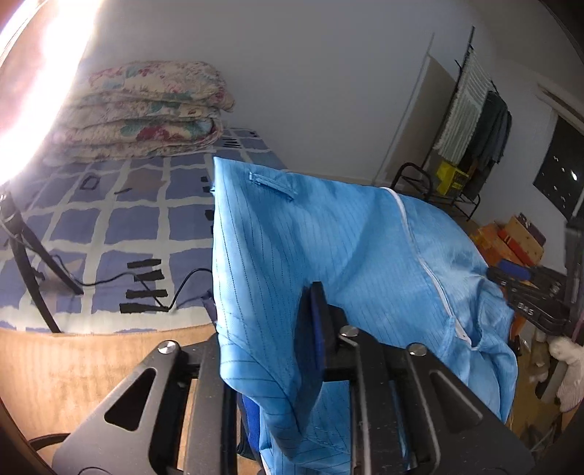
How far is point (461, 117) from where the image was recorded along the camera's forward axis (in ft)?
3.868

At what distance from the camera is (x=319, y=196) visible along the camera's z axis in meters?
0.169

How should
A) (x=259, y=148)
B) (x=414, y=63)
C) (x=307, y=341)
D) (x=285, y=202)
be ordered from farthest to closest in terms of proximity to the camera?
(x=414, y=63) → (x=259, y=148) → (x=285, y=202) → (x=307, y=341)

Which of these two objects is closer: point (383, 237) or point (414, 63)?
point (383, 237)

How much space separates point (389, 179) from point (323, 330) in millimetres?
2097

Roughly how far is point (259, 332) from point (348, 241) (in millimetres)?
106

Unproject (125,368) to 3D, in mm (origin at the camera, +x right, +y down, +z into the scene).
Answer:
(-196, 160, 172)

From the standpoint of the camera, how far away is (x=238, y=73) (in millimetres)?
885

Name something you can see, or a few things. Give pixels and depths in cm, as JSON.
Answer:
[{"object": "bed", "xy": [110, 227], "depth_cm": 34.3}]

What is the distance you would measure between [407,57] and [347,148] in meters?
0.906

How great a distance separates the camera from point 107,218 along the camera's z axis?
35.5cm

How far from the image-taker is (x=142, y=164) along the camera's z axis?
1.799 feet

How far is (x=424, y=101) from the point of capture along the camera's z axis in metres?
1.444

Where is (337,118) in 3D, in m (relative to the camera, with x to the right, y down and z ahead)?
(0.289, -0.731, 1.311)

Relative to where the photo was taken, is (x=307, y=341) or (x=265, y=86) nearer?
(x=307, y=341)

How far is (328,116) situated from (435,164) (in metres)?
1.027

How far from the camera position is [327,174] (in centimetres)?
159.3

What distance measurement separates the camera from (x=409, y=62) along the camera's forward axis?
1.156 meters
